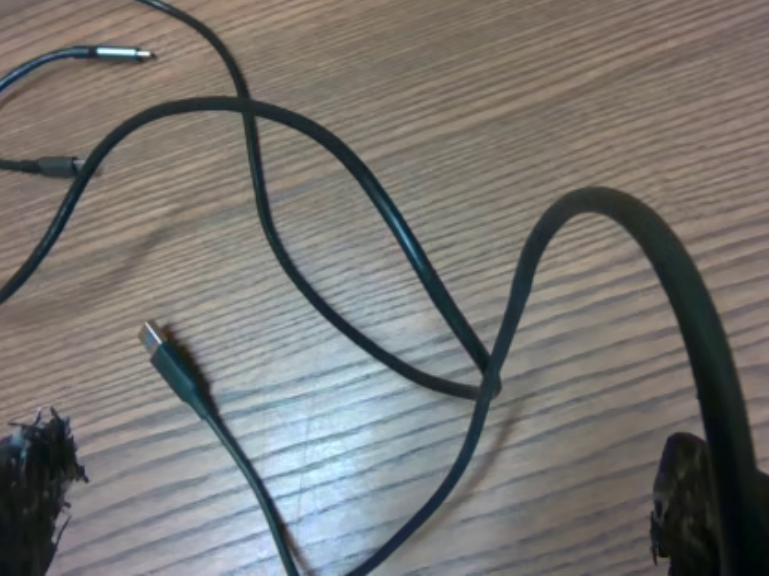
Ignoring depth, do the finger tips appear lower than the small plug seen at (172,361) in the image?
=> yes
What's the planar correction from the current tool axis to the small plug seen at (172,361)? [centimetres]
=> 8.9 left / 8.8 down
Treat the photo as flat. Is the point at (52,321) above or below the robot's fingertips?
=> above
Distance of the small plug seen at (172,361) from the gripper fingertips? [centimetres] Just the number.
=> 19.3
